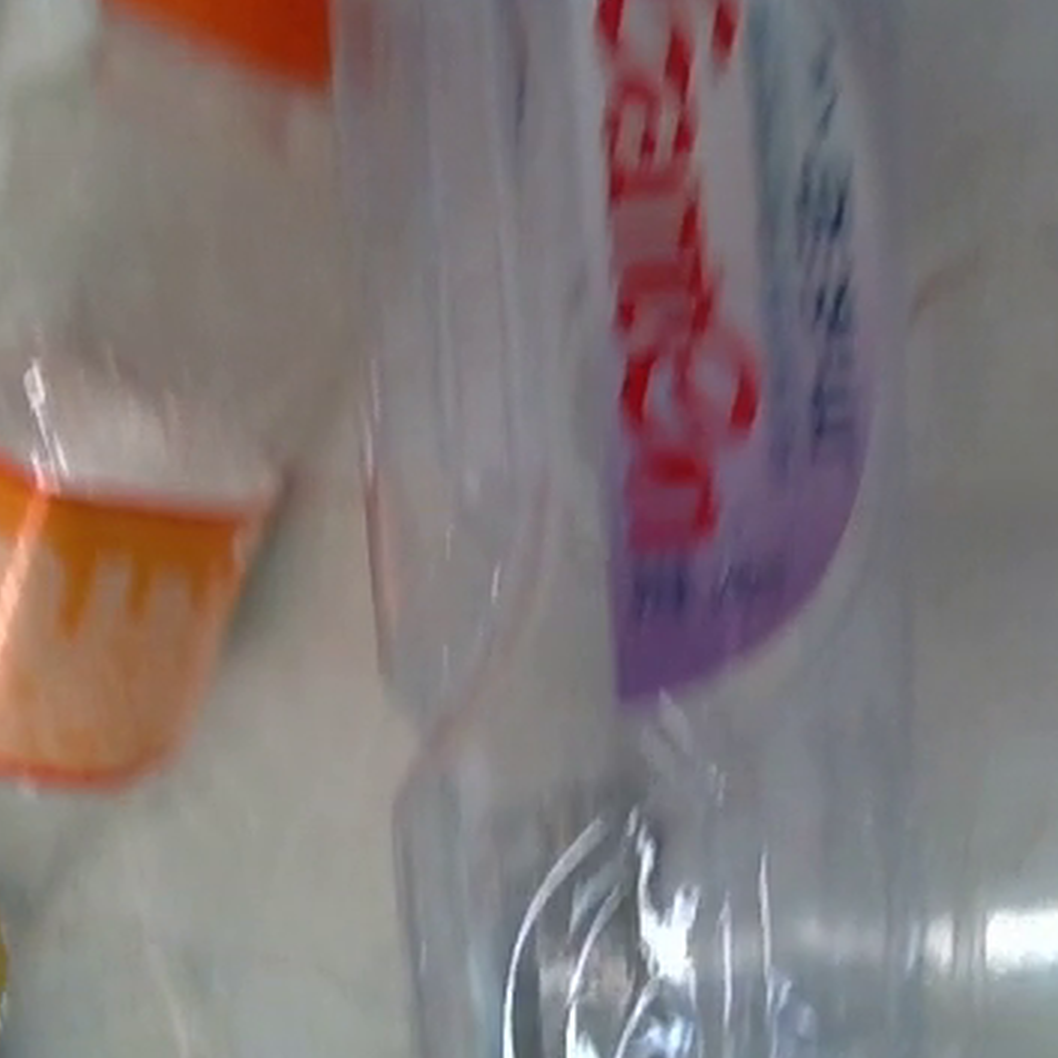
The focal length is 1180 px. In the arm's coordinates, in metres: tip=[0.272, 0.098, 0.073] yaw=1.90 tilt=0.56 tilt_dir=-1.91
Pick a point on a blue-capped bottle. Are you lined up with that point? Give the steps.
Blue-capped bottle: pixel (687, 837)
Where the gripper would land: (778, 685)
Gap right in the picture ≈ -0.013 m
Gap up in the picture ≈ -0.023 m
Picture right, in the arm's axes = (cos(yaw), sin(yaw)) = (cos(1.90), sin(1.90)) = (-0.323, 0.946)
Picture up, in the arm's axes = (-sin(yaw), cos(yaw)) = (-0.946, -0.323)
Move = gap right × picture right + gap up × picture up = -0.013 × (-0.323, 0.946) + (-0.023) × (-0.946, -0.323) = (0.026, -0.005) m
Target = tip + move = (0.272, 0.098) + (0.026, -0.005) = (0.298, 0.093) m
Length of the move = √(0.026² + (-0.005)²) = 0.026 m
Lined up (within 0.02 m)? 0.026 ≥ 0.02, so no
